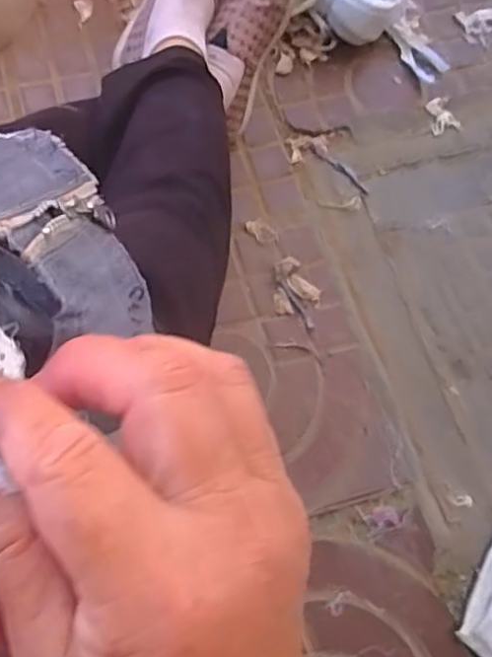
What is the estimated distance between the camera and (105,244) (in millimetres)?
238

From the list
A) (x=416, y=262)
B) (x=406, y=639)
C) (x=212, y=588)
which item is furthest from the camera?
(x=416, y=262)

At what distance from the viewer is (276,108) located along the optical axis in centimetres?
79.7

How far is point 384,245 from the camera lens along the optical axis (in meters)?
0.770

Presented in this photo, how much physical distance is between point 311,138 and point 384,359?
281 millimetres

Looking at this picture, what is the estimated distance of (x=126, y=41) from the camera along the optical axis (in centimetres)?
66.1

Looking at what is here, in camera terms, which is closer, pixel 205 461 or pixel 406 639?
pixel 205 461

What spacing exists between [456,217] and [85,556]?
74.1cm

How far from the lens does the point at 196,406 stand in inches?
6.02

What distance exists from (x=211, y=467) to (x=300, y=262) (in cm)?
59.0

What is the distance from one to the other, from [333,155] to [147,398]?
0.694 meters

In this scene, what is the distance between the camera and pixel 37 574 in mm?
150

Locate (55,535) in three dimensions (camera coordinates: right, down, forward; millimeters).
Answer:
(-40, 42, 137)

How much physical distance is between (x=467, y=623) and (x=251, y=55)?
22.58 inches

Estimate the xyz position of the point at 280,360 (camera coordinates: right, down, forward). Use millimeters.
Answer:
(31, 29, 687)

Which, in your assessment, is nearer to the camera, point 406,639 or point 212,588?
point 212,588

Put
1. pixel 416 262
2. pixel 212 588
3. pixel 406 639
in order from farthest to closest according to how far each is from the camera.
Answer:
1. pixel 416 262
2. pixel 406 639
3. pixel 212 588

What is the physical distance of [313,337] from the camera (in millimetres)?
698

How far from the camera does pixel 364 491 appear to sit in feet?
2.181

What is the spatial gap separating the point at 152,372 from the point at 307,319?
0.560 metres

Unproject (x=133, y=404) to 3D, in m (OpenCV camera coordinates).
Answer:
(-0.026, 0.017, 0.151)

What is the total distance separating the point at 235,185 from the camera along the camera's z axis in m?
0.749
